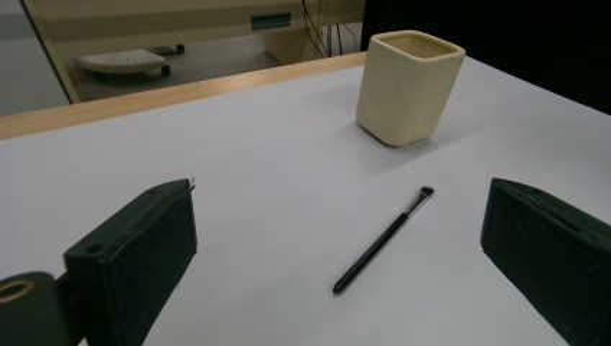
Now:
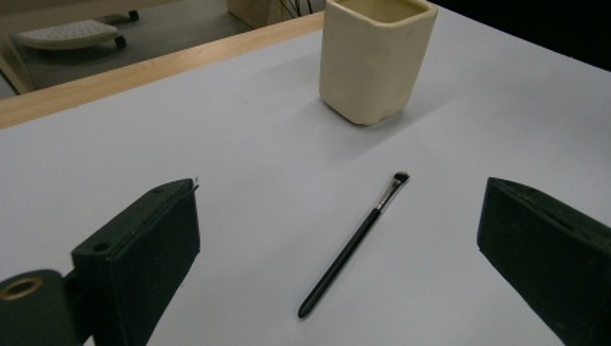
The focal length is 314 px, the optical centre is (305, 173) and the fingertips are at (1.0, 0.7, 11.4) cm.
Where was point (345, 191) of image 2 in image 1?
[376, 197]
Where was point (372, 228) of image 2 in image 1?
[400, 229]
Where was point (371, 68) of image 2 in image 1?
[405, 95]
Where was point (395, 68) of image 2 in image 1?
[426, 97]
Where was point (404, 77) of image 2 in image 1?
[433, 106]
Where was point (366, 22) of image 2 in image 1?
[404, 56]
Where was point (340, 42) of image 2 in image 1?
[380, 72]
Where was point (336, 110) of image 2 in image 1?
[370, 131]
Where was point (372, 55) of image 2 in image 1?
[407, 84]
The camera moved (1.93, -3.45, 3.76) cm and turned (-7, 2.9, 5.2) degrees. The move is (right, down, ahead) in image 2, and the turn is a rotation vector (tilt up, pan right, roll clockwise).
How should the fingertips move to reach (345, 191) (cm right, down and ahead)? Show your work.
In image 1: (376, 197)
Lens distortion: small
With the camera's turn undone = (376, 197) rotated by (7, -2.9, -5.2) degrees = (360, 153)
Shift in y = 153 − 191 = -38 px
Pixels from centre = 153 − 173 = -20 px
Depth = (focal length × move down − pixels from centre × move ahead) / shift = (314 × (-3.45) − (-20) × 3.76) / (-38) = (-1083.3 − (-75.2)) / (-38) = -1008.1 / (-38) = 26.5 cm
Right of the camera = (x − centre x) × depth / focal length = (345 − 305) × 26.5 / 314 = 3.4 cm
Down from the camera = (y − centre y) × depth / focal length = (191 − 173) × 26.5 / 314 = 1.5 cm
From the fingertips = (right, down, depth) − fingertips = (3.4, 1.5, 26.5) − (1.0, 0.7, 11.4) = (2.4, 0.8, 15.1) cm
Between the fingers? no
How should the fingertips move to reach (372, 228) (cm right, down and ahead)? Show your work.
In image 1: (400, 229)
Lens distortion: small
With the camera's turn undone = (400, 229) rotated by (7, -2.9, -5.2) degrees = (385, 182)
Shift in y = 182 − 228 = -46 px
Pixels from centre = 182 − 173 = 9 px
Depth = (focal length × move down − pixels from centre × move ahead) / shift = (314 × (-3.45) − 9 × 3.76) / (-46) = (-1083.3 − 33.84) / (-46) = -1117.14 / (-46) = 24.3 cm
Right of the camera = (x − centre x) × depth / focal length = (372 − 305) × 24.3 / 314 = 5.2 cm
Down from the camera = (y − centre y) × depth / focal length = (228 − 173) × 24.3 / 314 = 4.3 cm
From the fingertips = (right, down, depth) − fingertips = (5.2, 4.3, 24.3) − (1.0, 0.7, 11.4) = (4.2, 3.6, 12.9) cm
Between the fingers? no
